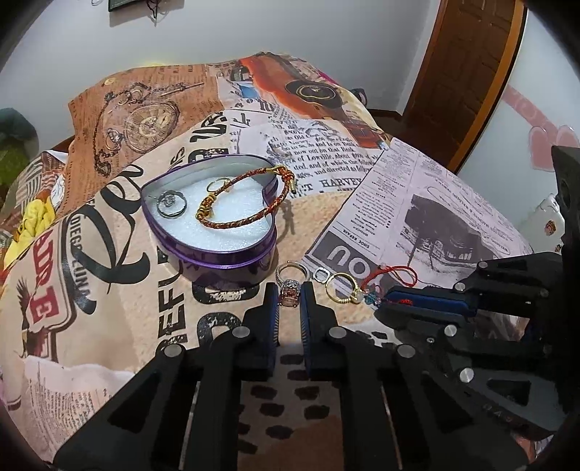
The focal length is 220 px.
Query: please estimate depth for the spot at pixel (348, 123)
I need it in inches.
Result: Around 11.5 inches
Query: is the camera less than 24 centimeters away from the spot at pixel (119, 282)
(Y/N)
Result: Y
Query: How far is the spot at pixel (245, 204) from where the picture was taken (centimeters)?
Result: Around 14.0 centimeters
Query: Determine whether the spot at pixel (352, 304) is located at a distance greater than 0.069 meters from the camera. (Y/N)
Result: Y
